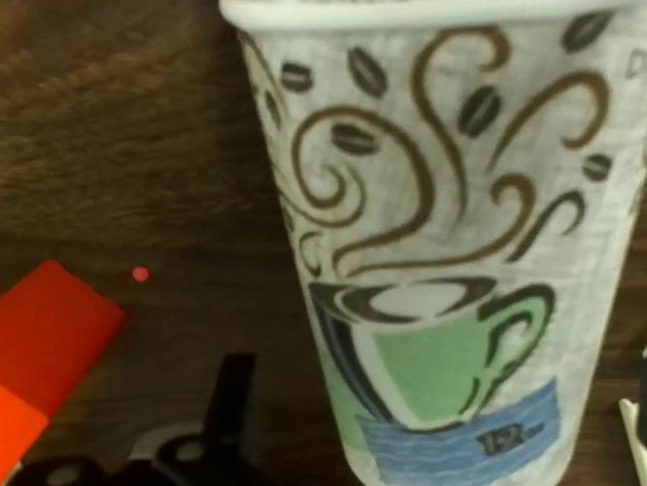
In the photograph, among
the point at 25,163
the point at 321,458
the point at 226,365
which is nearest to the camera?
the point at 226,365

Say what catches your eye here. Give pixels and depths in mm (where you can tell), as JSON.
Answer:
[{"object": "red block", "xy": [8, 373], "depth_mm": 159}, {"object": "outer cup", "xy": [470, 173]}]

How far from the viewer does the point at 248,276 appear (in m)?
0.205

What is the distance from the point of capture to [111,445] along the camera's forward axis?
0.745 ft

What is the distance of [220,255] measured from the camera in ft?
0.667

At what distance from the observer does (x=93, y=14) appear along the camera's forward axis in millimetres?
185

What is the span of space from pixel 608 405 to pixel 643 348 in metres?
0.021

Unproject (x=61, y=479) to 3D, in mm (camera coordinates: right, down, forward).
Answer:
(-39, 35, 103)

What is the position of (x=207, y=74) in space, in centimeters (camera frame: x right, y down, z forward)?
(-3.0, -4.3, 18.8)

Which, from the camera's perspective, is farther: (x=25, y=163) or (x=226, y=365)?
(x=25, y=163)

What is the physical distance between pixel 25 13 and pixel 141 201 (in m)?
0.055

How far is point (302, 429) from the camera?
0.220 m

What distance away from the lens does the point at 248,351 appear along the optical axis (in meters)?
0.212

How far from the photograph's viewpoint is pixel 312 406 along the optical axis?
21.7 centimetres

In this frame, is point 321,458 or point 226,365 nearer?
point 226,365

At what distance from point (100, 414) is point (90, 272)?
4.8cm

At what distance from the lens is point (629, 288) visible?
0.199 m
